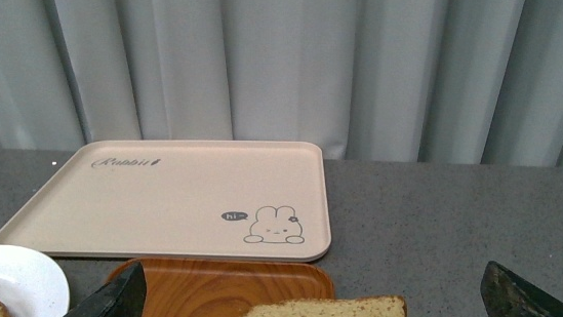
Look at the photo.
1. Relative to the gripper's current aim, how far over and up or down is the plate near (24, 278)?
Left: 9.7 inches, down: 8.1 inches
2. Along the approach axis, how far is the plate near (24, 278) ahead of the jaws?
About 8.3 inches
